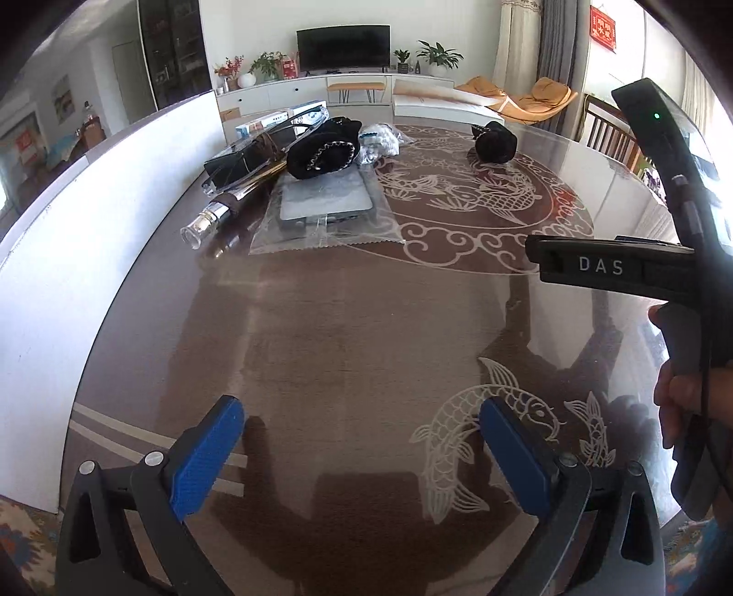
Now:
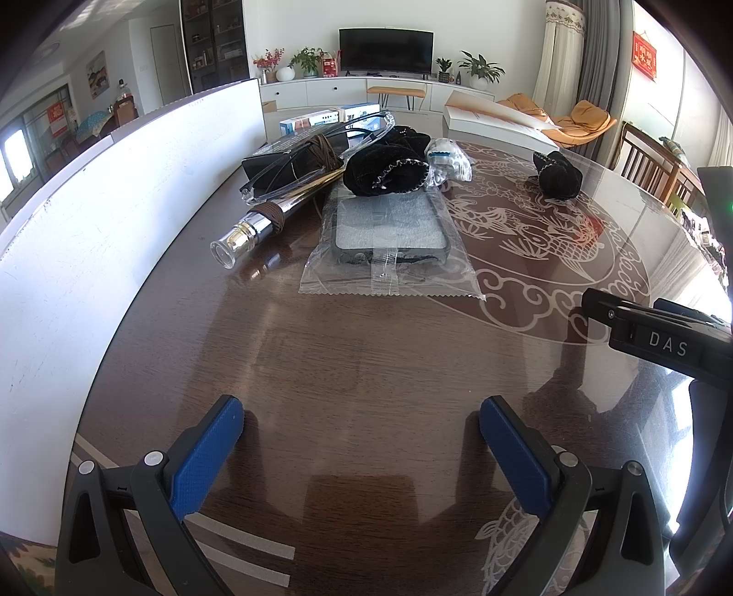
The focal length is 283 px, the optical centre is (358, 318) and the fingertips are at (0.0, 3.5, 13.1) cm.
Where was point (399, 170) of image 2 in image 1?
[328, 152]
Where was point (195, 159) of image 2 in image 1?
[163, 169]
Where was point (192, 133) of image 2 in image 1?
[159, 146]
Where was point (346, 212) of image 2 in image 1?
[289, 193]
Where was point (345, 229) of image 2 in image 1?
[287, 205]
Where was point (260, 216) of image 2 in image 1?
[219, 204]
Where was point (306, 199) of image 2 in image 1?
[257, 187]
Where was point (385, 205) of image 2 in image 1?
[322, 183]
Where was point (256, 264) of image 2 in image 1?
[219, 245]
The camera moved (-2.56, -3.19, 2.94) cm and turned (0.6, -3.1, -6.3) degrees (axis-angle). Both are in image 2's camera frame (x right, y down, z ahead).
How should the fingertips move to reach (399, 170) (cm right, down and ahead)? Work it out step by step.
In image 1: (328, 152)
Lens distortion: too large to triangulate
Depth by eye ~ 16.4 cm
Right of the camera ~ 2.7 cm
Down from the camera ~ -9.6 cm
From the fingertips = (right, down, depth) - fingertips = (2.7, -9.6, 16.4) - (0.0, 3.5, 13.1) = (2.7, -13.1, 3.3) cm
Between the fingers? no
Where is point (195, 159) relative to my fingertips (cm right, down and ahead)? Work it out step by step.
In image 1: (163, 169)
Lens distortion: too large to triangulate
Depth by eye ~ 19.6 cm
Right of the camera ~ -14.9 cm
Down from the camera ~ -14.4 cm
From the fingertips = (right, down, depth) - fingertips = (-14.9, -14.4, 19.6) - (0.0, 3.5, 13.1) = (-14.9, -17.9, 6.5) cm
Between the fingers? no
